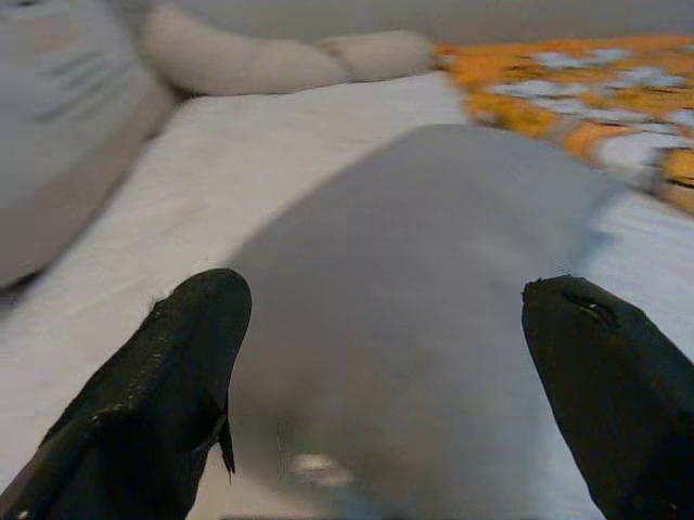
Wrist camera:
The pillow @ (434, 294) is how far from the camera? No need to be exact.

Approx. 25 centimeters

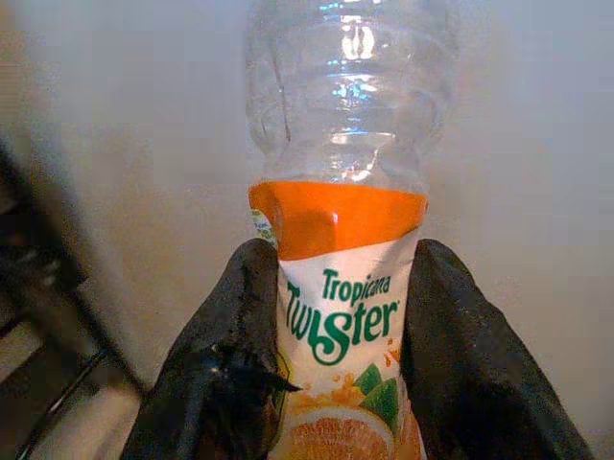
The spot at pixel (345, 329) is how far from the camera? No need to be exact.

Approx. 7 centimeters

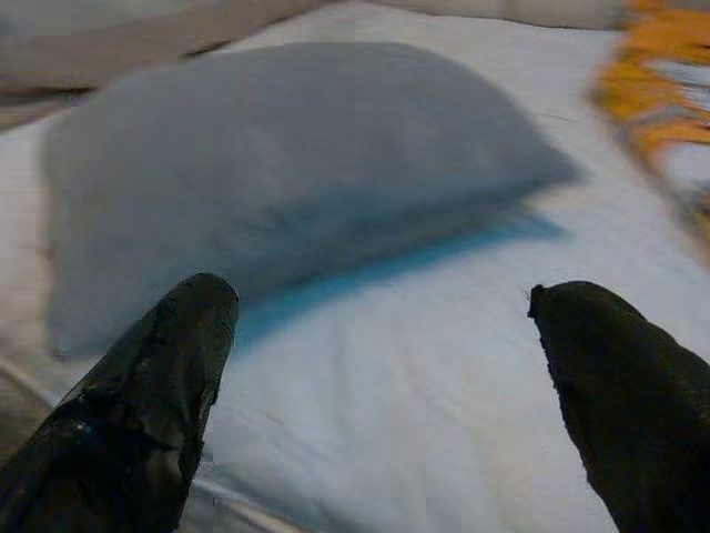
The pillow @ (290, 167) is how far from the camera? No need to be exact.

Approx. 29 centimeters

